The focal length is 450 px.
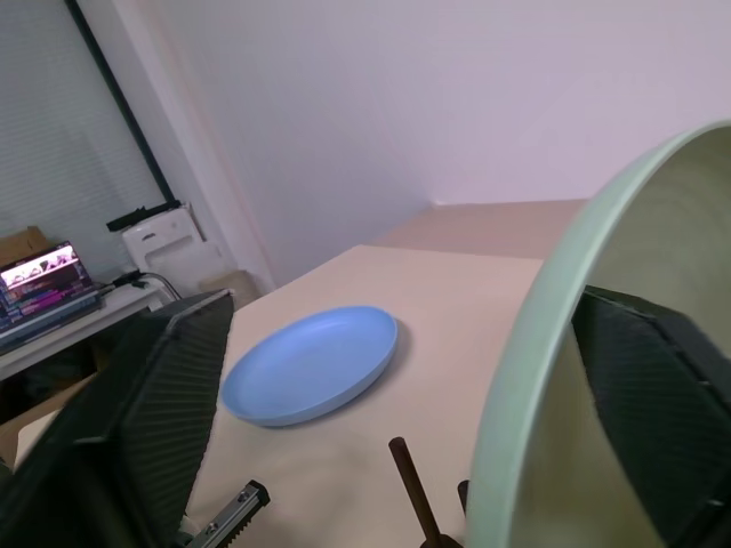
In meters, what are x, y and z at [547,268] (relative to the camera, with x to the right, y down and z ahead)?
(0.038, -0.001, 0.090)

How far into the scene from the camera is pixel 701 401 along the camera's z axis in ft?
0.201

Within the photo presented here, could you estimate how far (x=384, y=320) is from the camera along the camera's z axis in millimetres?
496

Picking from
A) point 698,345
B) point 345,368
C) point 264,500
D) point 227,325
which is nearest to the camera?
point 698,345

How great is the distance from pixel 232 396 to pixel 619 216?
0.439 metres

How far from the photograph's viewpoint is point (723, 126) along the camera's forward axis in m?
0.112

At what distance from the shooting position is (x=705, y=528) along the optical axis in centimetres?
6.2

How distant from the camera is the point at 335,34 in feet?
2.884

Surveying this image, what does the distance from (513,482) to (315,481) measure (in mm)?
293

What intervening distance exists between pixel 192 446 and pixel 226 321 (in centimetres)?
2.8

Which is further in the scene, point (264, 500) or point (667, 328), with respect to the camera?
point (264, 500)

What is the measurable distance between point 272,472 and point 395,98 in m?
0.703

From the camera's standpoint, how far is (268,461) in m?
0.372

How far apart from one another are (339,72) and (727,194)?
0.890 meters

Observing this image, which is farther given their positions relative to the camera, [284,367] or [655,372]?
[284,367]

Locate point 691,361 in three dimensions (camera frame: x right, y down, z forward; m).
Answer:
(0.048, 0.013, 0.064)

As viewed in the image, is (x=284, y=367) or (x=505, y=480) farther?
(x=284, y=367)

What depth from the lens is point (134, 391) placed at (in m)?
0.060

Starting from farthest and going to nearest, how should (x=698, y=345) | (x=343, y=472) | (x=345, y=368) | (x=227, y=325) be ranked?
(x=345, y=368) > (x=343, y=472) > (x=227, y=325) > (x=698, y=345)

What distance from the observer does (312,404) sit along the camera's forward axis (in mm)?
388

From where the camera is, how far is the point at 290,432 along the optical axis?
399 millimetres

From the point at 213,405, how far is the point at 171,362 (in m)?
0.021

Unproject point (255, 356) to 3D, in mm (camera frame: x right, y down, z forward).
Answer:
(-121, 96, 525)
